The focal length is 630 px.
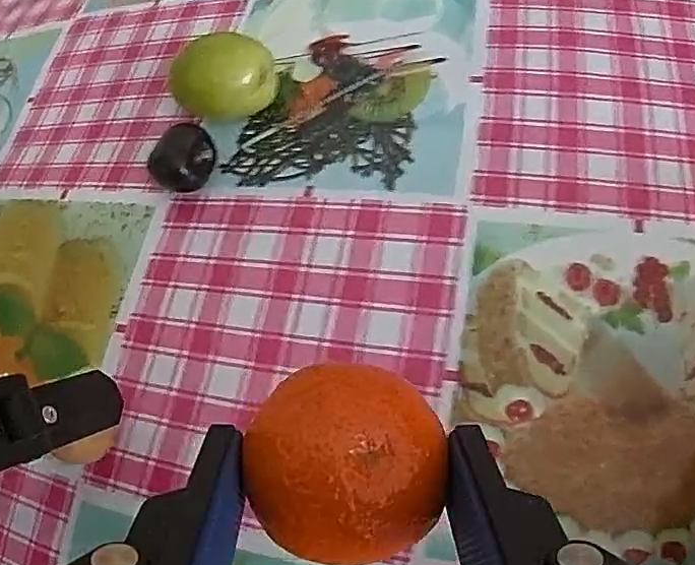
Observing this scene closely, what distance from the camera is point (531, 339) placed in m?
0.194

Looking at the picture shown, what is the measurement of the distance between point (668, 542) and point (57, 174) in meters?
0.297

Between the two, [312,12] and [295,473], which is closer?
[295,473]

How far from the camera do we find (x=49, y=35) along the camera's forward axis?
1.101 ft

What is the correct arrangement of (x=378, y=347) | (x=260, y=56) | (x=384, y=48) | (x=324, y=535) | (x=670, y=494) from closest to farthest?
(x=324, y=535) < (x=670, y=494) < (x=378, y=347) < (x=260, y=56) < (x=384, y=48)

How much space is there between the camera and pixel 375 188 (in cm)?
23.1

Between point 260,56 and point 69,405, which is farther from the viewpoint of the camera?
point 260,56

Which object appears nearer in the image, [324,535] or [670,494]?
[324,535]

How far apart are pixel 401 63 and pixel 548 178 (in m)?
0.085

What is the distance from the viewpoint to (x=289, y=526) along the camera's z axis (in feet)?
0.348

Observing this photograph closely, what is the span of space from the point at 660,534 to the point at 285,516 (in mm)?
121

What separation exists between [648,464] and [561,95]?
0.145 meters

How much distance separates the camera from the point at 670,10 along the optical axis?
0.236 m

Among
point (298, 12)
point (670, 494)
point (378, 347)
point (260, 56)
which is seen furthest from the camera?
point (298, 12)

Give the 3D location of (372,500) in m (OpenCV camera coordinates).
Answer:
(0.004, 0.038, 0.103)

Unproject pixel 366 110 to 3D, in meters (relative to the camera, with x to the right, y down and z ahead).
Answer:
(0.008, -0.071, 0.250)

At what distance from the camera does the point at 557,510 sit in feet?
0.554

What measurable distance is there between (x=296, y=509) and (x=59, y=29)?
0.347 metres

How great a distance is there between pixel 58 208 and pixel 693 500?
28.2 centimetres

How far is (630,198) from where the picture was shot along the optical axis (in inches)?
8.09

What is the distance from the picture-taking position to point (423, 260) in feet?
0.703

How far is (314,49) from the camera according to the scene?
10.73 inches

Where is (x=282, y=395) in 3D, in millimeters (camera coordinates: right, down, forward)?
(-12, 21, 114)
